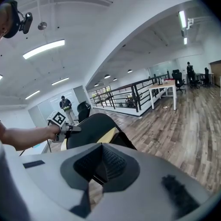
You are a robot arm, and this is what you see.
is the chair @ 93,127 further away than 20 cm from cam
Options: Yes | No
Yes
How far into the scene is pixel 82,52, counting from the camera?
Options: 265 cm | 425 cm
265 cm
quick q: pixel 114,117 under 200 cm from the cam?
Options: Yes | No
No
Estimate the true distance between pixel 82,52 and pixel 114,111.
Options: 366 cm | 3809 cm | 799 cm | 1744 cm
366 cm
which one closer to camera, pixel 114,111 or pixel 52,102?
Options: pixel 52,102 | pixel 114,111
pixel 114,111
